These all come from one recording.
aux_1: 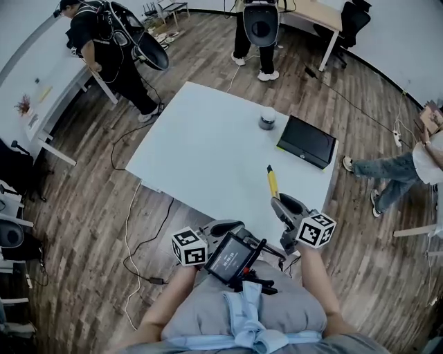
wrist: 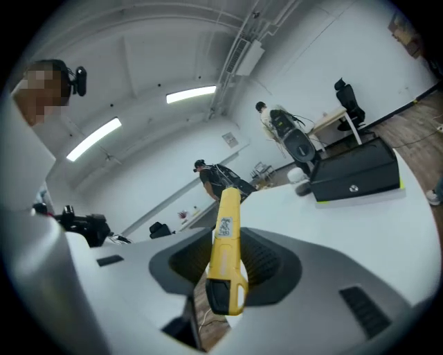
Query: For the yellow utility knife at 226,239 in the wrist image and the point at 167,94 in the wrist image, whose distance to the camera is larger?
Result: the point at 167,94 in the wrist image
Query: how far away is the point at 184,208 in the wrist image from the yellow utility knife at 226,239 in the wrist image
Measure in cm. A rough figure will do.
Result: around 282 centimetres
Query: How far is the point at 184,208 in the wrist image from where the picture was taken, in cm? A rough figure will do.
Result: around 261 centimetres
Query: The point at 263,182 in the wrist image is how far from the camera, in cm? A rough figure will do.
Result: around 323 centimetres
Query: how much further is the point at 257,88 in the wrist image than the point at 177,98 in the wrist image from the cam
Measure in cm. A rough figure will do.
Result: around 68 centimetres
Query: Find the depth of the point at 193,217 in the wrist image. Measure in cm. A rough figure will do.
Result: around 193 centimetres
